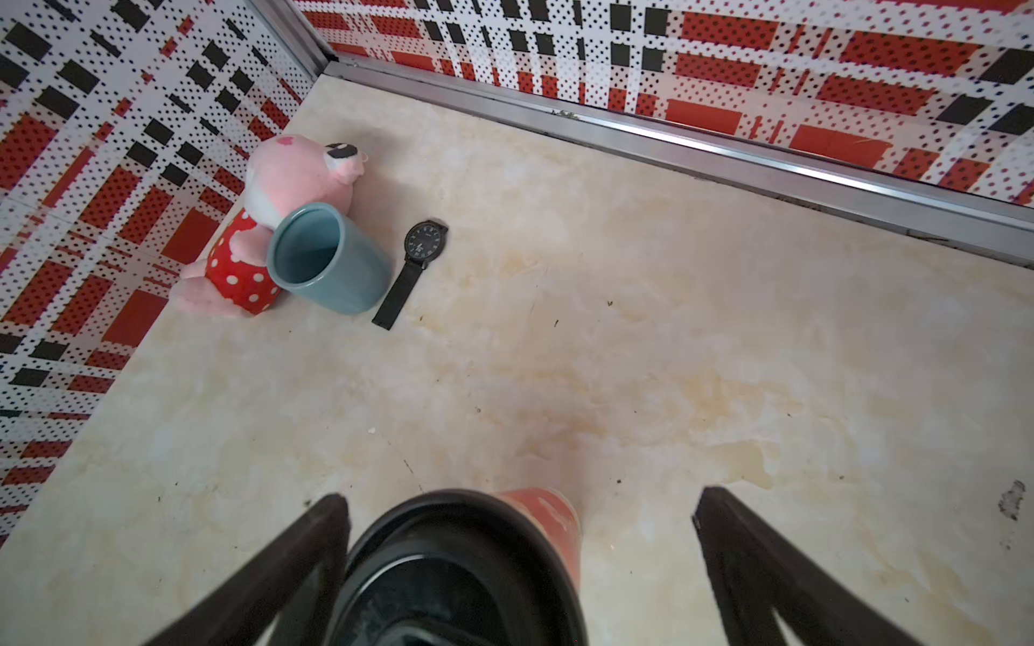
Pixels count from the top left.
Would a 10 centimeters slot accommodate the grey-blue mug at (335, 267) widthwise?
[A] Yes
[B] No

A

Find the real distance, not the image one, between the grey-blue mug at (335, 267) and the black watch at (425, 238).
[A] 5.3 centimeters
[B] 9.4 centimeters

B

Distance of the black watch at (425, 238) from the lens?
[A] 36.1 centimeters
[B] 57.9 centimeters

A

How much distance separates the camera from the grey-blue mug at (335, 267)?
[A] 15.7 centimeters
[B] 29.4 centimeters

B

